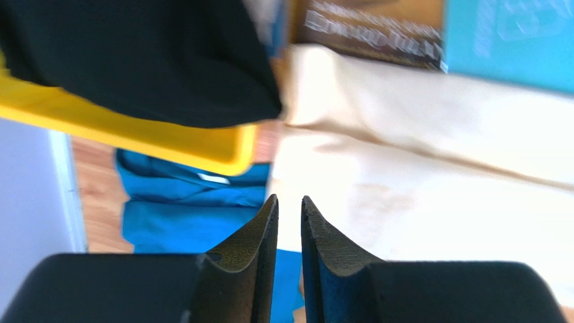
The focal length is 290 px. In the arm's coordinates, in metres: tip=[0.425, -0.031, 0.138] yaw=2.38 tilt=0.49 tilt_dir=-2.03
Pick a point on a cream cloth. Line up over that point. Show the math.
Cream cloth: pixel (423, 207)
Where the gripper would land: (313, 129)
Error right in the picture ≈ 0.109 m
Error up in the picture ≈ -0.073 m
Picture right, in the arm's axes = (cos(yaw), sin(yaw)) = (cos(2.38), sin(2.38)) = (-0.724, 0.690)
Picture up, in the arm's axes = (-sin(yaw), cos(yaw)) = (-0.690, -0.724)
Move = error right * picture right + error up * picture up = 0.109 * (-0.724, 0.690) + (-0.073) * (-0.690, -0.724) = (-0.029, 0.128) m
Goal = tip + move = (0.425, -0.031) + (-0.029, 0.128) = (0.396, 0.097) m
Length of the move = sqrt((-0.029)^2 + 0.128^2) = 0.131 m
Lined up already (within 0.02 m)? 0.131 >= 0.02, so no
